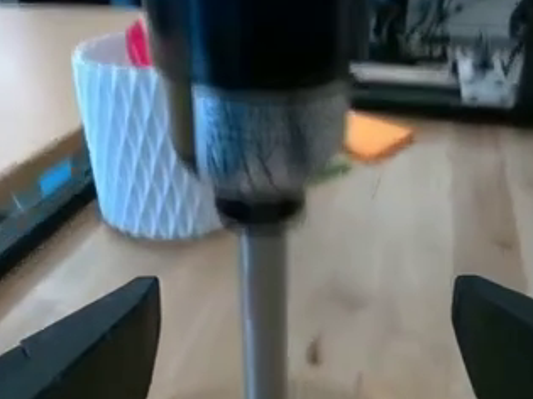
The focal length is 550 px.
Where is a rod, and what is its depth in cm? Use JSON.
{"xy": [261, 338], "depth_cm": 12.8}
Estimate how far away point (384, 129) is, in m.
0.54
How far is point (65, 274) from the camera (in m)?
0.35
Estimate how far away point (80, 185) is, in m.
0.43
